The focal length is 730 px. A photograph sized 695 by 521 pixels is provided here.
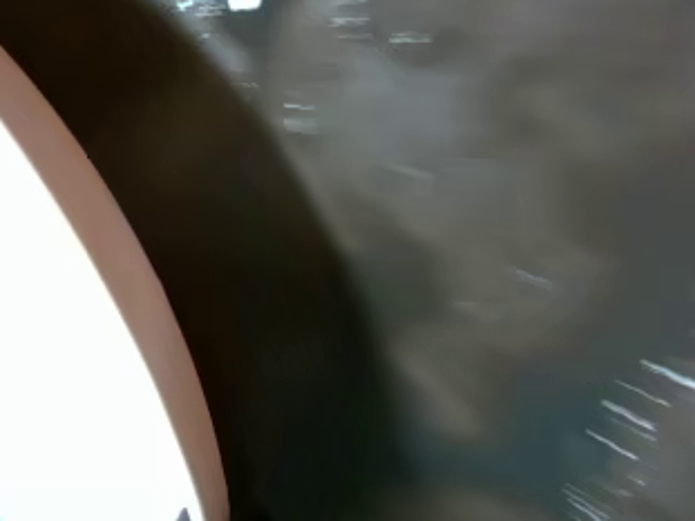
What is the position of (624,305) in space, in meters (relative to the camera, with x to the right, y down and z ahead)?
(0.027, 0.005, 0.079)

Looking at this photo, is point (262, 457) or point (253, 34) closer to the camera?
point (253, 34)

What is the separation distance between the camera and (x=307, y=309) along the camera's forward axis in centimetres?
8.8

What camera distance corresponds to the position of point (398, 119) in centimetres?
7.7

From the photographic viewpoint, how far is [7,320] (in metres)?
0.093

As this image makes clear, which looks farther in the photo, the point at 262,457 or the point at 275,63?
the point at 262,457

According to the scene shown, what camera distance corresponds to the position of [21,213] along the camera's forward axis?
3.40 inches

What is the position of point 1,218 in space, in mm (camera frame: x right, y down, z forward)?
(-44, -6, 88)

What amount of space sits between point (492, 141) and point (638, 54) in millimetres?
14

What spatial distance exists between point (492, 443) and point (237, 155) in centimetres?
4.5

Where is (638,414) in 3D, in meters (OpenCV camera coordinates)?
(0.030, 0.016, 0.083)

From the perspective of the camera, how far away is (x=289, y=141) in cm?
8.0

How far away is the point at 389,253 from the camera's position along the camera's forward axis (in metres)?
0.083

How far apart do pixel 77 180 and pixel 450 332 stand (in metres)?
0.047

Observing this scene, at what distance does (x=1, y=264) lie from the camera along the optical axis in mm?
90

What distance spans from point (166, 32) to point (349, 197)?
0.028m

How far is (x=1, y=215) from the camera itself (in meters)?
0.087

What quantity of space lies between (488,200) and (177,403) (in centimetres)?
4.2

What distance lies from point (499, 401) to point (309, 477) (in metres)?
0.028

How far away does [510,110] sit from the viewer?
7.4 centimetres
